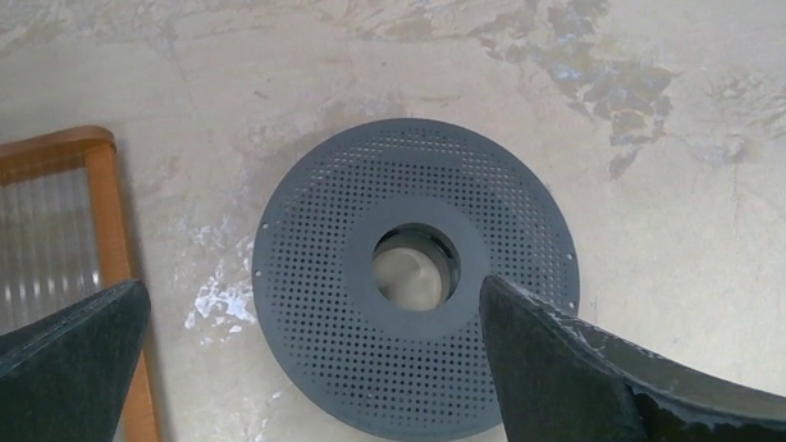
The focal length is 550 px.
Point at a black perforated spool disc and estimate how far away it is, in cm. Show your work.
Position in the image: (388, 364)
Edge pixels: (319, 404), (498, 145)
Span in pixels = √((498 − 319)² + (404 − 145)²) = 315 px
Real span ≈ 19.7 cm
Depth = focal length × real span / span in pixels = 550 × 19.7 / 315 = 34.4 cm
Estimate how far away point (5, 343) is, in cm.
9.4
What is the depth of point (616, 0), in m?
0.488
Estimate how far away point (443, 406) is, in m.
0.307
